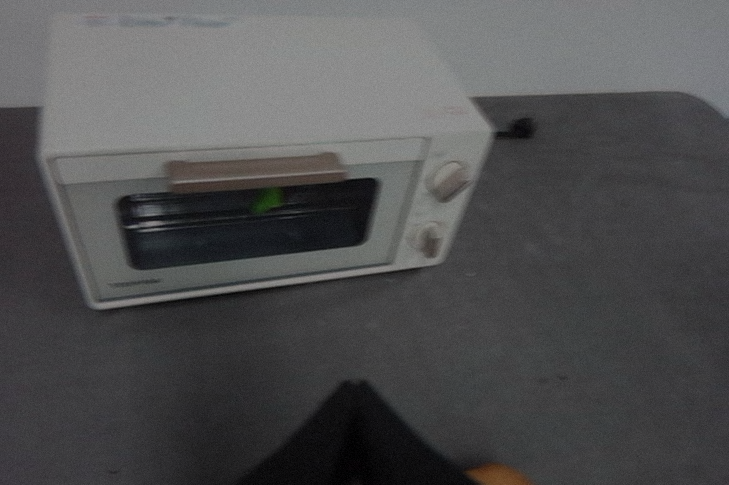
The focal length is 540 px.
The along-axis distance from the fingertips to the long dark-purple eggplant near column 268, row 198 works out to 15.0 in.
